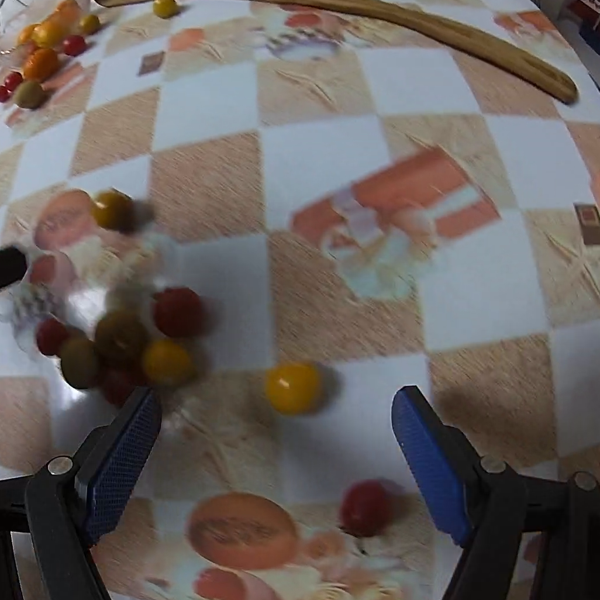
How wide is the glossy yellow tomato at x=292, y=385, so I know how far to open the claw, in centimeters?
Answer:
Roughly 2.2 cm.
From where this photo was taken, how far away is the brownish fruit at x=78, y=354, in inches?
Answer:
Roughly 5.8 in.
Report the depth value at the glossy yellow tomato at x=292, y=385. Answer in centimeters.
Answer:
Roughly 13.5 cm.
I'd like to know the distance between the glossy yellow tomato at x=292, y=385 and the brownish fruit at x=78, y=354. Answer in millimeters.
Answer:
Roughly 99 mm.
